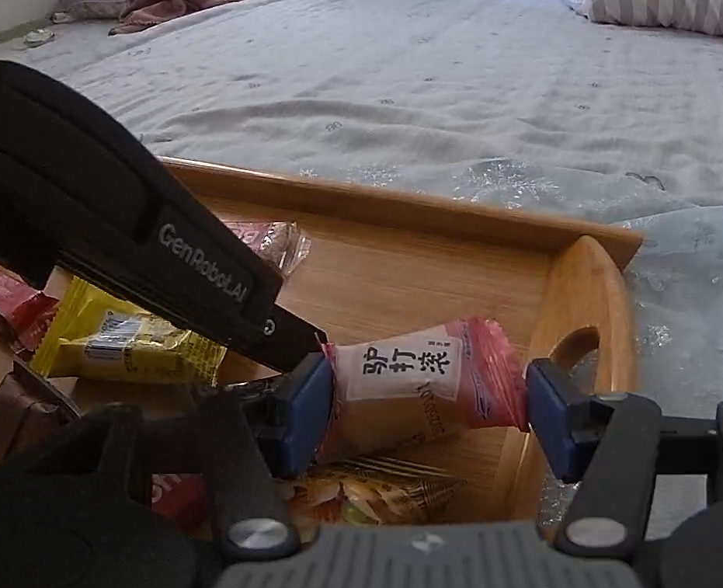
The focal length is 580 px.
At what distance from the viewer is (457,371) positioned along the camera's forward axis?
13.8cm

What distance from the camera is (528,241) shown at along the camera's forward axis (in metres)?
0.262

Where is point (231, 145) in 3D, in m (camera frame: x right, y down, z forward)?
(-0.096, -0.105, 0.402)

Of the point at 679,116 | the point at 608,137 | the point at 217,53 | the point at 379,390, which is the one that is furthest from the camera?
the point at 217,53

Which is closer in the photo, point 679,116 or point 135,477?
point 135,477

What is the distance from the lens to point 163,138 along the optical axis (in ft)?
1.402

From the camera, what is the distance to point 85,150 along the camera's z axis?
82 mm

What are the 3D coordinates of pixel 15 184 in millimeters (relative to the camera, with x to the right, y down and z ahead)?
(-54, -15, 77)

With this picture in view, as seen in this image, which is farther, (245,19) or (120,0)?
(120,0)

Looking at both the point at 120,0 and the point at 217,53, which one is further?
the point at 120,0

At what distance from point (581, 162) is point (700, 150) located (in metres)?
0.128

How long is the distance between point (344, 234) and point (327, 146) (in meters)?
0.129

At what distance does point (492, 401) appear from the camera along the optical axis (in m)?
0.134

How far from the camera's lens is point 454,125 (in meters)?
0.406

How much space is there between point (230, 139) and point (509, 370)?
1.091ft

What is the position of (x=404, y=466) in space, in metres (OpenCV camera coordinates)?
(0.010, 0.044, 0.143)

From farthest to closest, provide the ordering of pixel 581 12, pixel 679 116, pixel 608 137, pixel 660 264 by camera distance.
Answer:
pixel 581 12 > pixel 679 116 > pixel 608 137 > pixel 660 264

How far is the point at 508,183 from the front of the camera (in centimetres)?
31.0

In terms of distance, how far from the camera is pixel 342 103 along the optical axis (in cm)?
43.9

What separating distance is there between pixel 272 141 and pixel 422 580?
1.254 ft

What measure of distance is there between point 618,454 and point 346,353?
8.2cm

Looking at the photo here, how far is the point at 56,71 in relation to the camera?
2.212 feet

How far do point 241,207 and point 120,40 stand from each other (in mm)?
669
